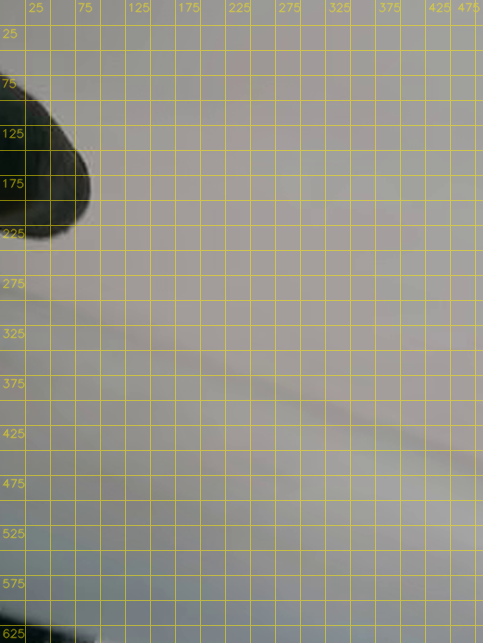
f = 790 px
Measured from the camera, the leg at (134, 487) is 69 mm away.
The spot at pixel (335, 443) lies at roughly 74 mm from the camera.
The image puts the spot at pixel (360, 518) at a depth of 74 mm.
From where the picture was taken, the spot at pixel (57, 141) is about 85 mm away.
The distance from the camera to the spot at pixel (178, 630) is 72 mm.
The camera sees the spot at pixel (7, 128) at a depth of 71 mm.
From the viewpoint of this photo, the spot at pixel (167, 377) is 71 mm away.
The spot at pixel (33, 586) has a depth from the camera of 70 mm.
